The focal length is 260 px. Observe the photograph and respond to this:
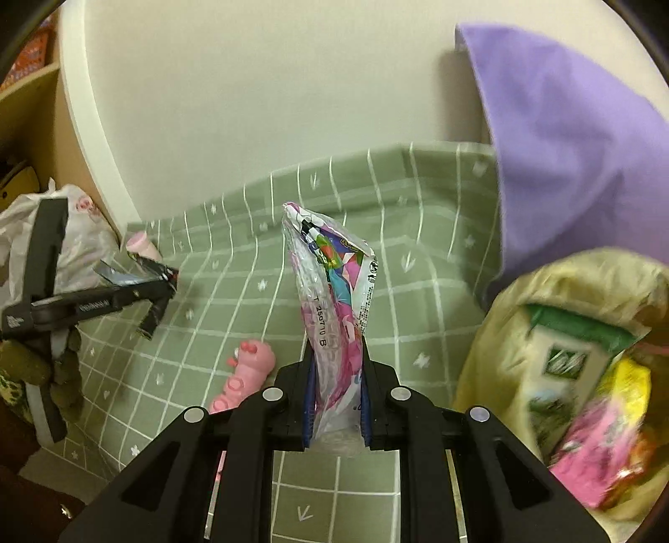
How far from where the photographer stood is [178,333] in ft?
0.937

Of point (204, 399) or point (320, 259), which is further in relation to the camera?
point (204, 399)

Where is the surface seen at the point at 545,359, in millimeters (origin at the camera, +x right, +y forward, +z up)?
(112, 98, -42)

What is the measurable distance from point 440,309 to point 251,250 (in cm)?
27.2

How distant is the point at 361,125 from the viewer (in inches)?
10.68

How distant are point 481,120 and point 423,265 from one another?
20.1cm

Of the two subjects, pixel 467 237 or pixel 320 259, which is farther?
pixel 467 237

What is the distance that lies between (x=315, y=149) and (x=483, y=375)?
304mm

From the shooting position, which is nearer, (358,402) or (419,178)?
(358,402)

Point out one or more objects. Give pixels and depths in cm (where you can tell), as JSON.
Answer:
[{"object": "green-and-white carton", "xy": [560, 368]}, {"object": "yellow bag", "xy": [556, 280], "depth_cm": 12.1}, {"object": "colourful wrapper", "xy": [334, 301], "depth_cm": 10.4}]

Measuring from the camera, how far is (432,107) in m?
0.237

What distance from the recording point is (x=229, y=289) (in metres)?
0.328

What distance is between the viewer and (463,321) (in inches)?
8.67

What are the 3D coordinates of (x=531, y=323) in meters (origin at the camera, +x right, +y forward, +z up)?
(0.110, 0.112, -0.024)

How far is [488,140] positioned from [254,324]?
0.323 meters

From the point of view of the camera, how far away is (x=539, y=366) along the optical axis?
95 mm

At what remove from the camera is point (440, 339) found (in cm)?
22.3

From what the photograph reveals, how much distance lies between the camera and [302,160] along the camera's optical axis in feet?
1.029
